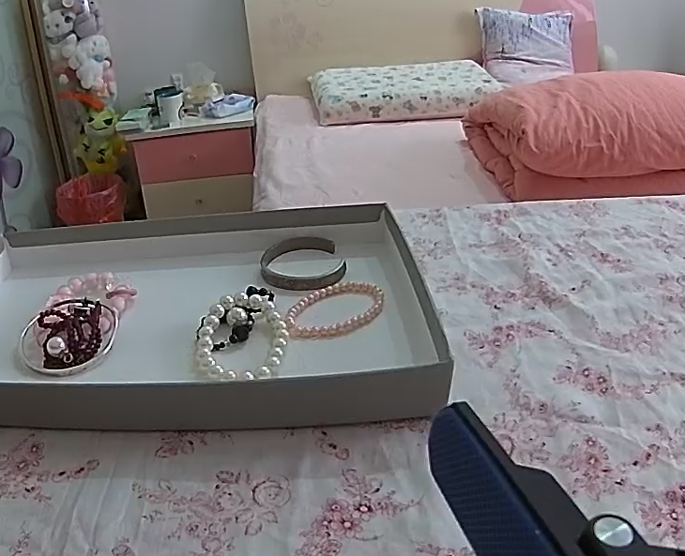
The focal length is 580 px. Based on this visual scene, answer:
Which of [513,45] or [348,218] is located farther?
[513,45]

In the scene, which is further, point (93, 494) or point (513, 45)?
point (513, 45)

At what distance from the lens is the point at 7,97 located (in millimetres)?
1770

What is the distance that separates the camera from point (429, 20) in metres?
2.106

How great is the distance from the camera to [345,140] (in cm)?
169.5

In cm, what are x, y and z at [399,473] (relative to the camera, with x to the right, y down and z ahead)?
(3.0, 9.0, 26.0)

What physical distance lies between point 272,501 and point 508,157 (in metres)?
1.294

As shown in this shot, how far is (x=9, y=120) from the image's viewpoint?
1.782 meters

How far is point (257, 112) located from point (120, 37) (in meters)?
0.661

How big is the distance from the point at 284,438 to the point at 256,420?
17 mm

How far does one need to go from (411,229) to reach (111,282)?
9.82 inches

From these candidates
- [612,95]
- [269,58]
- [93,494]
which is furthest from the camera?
[269,58]

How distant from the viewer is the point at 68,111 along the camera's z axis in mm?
1977

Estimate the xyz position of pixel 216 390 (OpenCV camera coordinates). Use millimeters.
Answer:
(-58, 54, 266)

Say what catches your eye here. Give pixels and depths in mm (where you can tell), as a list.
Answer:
- thin pink bracelet [338, 308]
- grey shallow tray [155, 402]: 268 mm
- pink bead bracelet [104, 284]
- grey cuff [305, 266]: 429 mm

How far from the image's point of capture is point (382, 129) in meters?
1.760

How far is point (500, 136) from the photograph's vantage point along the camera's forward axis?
4.739 feet

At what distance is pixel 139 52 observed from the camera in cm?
210.3
